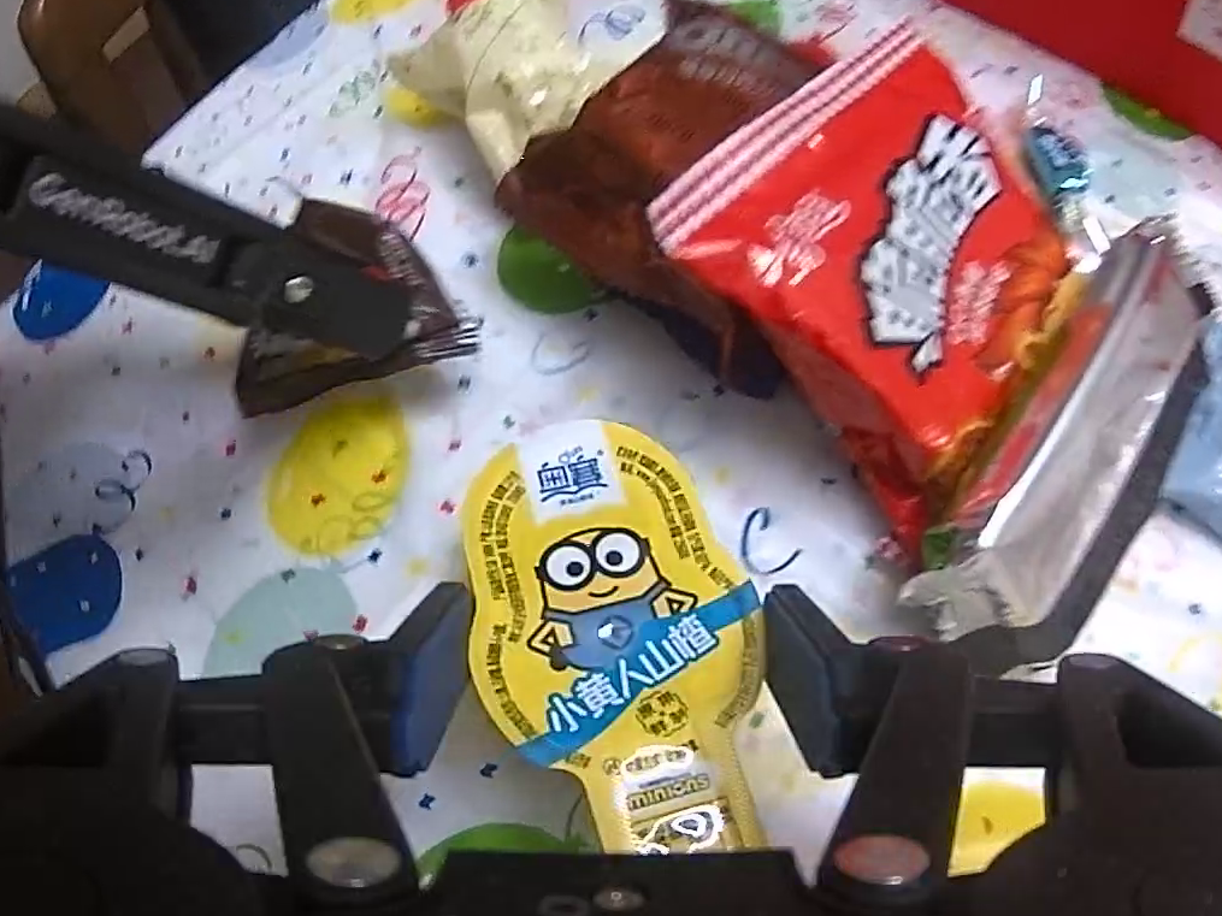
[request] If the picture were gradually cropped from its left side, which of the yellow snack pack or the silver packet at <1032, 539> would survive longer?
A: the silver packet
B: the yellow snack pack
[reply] A: the silver packet
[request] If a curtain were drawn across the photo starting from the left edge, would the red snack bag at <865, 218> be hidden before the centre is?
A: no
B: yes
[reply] A: no
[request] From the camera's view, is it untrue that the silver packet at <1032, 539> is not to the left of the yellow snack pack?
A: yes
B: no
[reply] B: no
